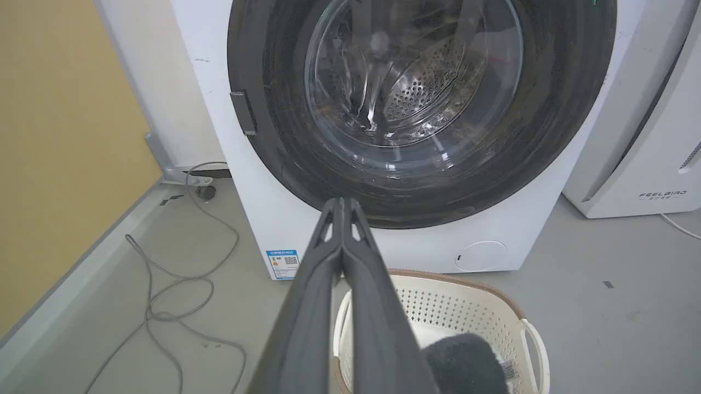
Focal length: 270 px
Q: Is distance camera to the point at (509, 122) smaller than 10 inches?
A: Nope.
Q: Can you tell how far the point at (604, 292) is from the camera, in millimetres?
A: 608 millimetres.
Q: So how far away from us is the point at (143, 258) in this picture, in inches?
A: 31.8 inches.
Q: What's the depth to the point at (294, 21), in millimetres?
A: 333 millimetres.
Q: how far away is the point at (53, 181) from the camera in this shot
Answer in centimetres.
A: 65.0 centimetres.
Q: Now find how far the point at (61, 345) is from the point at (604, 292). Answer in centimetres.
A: 130.8 centimetres.
